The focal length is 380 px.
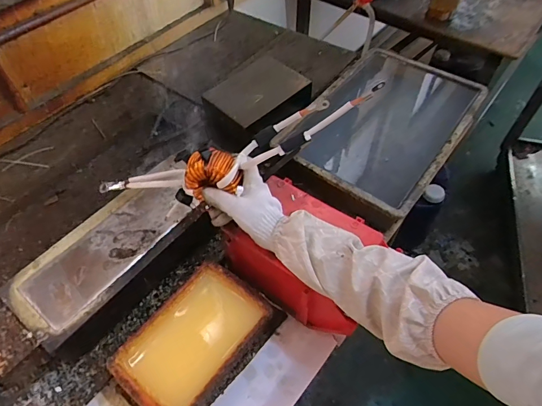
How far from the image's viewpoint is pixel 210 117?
80.6 cm

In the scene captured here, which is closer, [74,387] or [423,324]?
[423,324]

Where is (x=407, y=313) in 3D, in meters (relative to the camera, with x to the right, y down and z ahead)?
(0.143, 0.115, 0.396)

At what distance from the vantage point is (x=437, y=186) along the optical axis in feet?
3.985

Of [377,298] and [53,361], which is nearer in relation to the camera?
[377,298]

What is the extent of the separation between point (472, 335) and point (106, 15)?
1004 millimetres

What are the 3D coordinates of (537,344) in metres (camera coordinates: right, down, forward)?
(0.189, 0.101, 0.269)

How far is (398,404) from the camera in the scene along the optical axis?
46.25 inches

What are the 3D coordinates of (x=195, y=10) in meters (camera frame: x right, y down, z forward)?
(-0.227, -0.575, 1.132)

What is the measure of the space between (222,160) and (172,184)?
10.1 centimetres

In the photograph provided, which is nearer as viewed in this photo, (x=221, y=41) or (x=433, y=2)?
(x=221, y=41)

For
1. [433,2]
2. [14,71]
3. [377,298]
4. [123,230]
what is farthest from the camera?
[433,2]

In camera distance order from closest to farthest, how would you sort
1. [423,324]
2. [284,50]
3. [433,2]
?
1. [423,324]
2. [284,50]
3. [433,2]

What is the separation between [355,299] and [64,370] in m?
0.431

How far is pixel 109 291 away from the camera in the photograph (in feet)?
1.771

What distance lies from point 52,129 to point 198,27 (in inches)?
20.76

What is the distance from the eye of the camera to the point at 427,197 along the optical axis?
1255 millimetres

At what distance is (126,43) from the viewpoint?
39.22 inches

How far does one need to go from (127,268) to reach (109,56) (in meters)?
0.665

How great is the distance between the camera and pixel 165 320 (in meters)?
0.533

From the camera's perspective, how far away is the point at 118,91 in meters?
0.966

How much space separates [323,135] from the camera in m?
0.751

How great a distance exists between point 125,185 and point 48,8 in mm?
502
